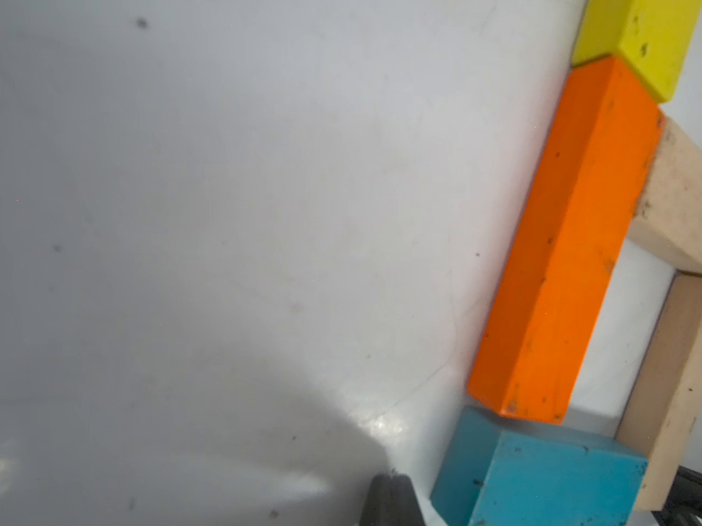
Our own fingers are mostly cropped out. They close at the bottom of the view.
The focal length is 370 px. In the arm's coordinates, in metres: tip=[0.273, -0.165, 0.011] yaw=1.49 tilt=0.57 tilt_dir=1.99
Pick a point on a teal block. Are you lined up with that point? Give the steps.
Teal block: at (532, 479)
Where the gripper would land: (386, 492)
Gap right in the picture ≈ 0.038 m
Gap up in the picture ≈ -0.001 m
Picture right, in the arm's axes = (cos(yaw), sin(yaw)) = (cos(1.49), sin(1.49)) = (0.081, 0.997)
Picture up, in the arm's axes = (-sin(yaw), cos(yaw)) = (-0.997, 0.081)
Move = gap right · picture right + gap up · picture up = 0.038 · (0.081, 0.997) + (-0.001) · (-0.997, 0.081) = (0.004, 0.038) m
Goal = tip + move = (0.273, -0.165) + (0.004, 0.038) = (0.277, -0.127) m
Length of the move = √(0.004² + 0.038²) = 0.038 m
Lined up (within 0.02 m)? 0.038 ≥ 0.02, so no
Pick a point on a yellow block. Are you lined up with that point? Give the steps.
Yellow block: at (644, 7)
Where the gripper would land: (386, 492)
Gap right in the picture ≈ 0.062 m
Gap up in the picture ≈ 0.112 m
Picture right, in the arm's axes = (cos(yaw), sin(yaw)) = (cos(1.49), sin(1.49)) = (0.081, 0.997)
Picture up, in the arm's axes = (-sin(yaw), cos(yaw)) = (-0.997, 0.081)
Move = gap right · picture right + gap up · picture up = 0.062 · (0.081, 0.997) + 0.112 · (-0.997, 0.081) = (-0.107, 0.071) m
Goal = tip + move = (0.273, -0.165) + (-0.107, 0.071) = (0.166, -0.094) m
Length of the move = √((-0.107)² + 0.071²) = 0.128 m
Lined up (within 0.02 m)? 0.128 ≥ 0.02, so no
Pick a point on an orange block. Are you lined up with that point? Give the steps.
Orange block: at (604, 134)
Where the gripper would land: (386, 492)
Gap right in the picture ≈ 0.053 m
Gap up in the picture ≈ 0.085 m
Picture right, in the arm's axes = (cos(yaw), sin(yaw)) = (cos(1.49), sin(1.49)) = (0.081, 0.997)
Picture up, in the arm's axes = (-sin(yaw), cos(yaw)) = (-0.997, 0.081)
Move = gap right · picture right + gap up · picture up = 0.053 · (0.081, 0.997) + 0.085 · (-0.997, 0.081) = (-0.080, 0.060) m
Goal = tip + move = (0.273, -0.165) + (-0.080, 0.060) = (0.193, -0.105) m
Length of the move = √((-0.080)² + 0.060²) = 0.100 m
Lined up (within 0.02 m)? 0.100 ≥ 0.02, so no
